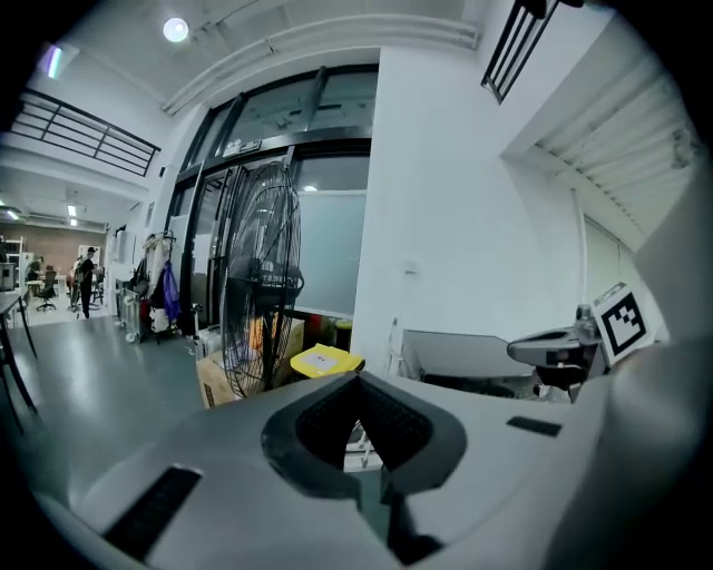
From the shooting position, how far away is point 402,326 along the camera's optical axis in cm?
115.8

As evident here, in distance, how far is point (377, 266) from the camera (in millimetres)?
1175

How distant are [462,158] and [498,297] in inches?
45.25

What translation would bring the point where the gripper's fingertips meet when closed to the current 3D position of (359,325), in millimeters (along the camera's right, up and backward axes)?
(35, -214, -1089)

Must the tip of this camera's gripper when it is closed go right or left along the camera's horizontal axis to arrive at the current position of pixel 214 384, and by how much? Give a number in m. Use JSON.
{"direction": "left", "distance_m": 0.859}

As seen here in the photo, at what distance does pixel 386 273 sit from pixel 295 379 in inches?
37.35

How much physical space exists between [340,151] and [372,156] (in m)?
0.66

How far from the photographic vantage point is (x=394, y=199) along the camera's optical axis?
1.14m

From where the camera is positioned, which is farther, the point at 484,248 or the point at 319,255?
the point at 319,255

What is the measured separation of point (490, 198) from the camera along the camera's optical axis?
101.2cm

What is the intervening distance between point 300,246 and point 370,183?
84.3 centimetres

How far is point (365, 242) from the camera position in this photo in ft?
3.85

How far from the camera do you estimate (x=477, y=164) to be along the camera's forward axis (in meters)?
1.01

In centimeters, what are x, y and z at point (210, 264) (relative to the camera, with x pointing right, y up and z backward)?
(-182.3, 31.1, -175.6)

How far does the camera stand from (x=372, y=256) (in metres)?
1.17

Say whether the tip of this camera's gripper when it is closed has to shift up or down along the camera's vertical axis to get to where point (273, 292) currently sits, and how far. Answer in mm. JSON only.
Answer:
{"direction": "up", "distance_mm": 41}

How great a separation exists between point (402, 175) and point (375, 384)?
1.43 m

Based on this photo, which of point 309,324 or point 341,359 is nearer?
point 341,359

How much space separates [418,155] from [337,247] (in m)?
1.06

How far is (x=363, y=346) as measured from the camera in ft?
3.92

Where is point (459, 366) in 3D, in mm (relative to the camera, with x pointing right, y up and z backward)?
(352, -260, -476)

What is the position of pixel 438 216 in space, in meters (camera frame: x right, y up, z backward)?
(0.617, 0.526, -1.093)

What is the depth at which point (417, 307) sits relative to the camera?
114.0 centimetres

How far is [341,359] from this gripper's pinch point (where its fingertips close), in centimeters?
107.7

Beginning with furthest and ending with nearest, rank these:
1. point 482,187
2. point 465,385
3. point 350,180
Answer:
1. point 350,180
2. point 482,187
3. point 465,385

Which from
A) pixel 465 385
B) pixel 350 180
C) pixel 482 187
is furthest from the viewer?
pixel 350 180

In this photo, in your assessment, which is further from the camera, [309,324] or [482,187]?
[309,324]
